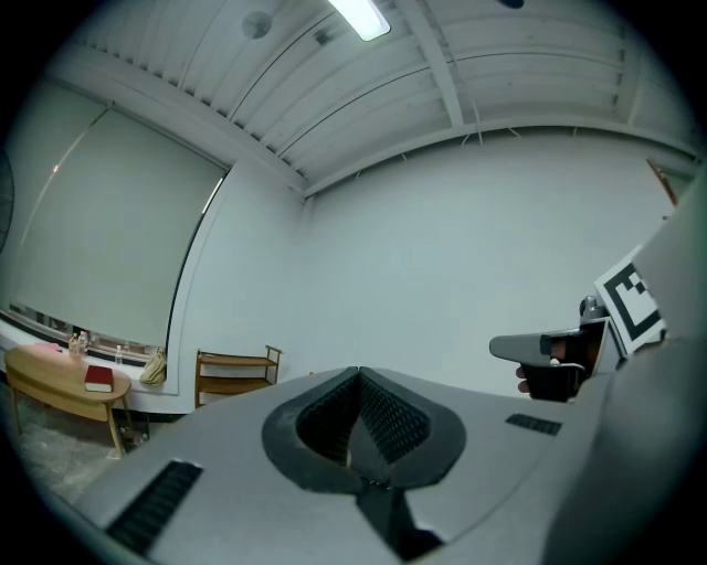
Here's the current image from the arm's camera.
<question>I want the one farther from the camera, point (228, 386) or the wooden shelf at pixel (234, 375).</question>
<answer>wooden shelf at pixel (234, 375)</answer>
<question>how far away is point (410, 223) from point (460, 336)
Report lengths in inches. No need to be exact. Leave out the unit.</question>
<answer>35</answer>
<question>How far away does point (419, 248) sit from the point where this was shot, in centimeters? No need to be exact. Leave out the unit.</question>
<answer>115</answer>
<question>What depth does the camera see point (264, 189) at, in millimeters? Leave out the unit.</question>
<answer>1650</answer>
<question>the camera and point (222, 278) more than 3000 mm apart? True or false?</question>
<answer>False.</answer>
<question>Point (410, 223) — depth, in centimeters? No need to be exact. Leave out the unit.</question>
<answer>124</answer>
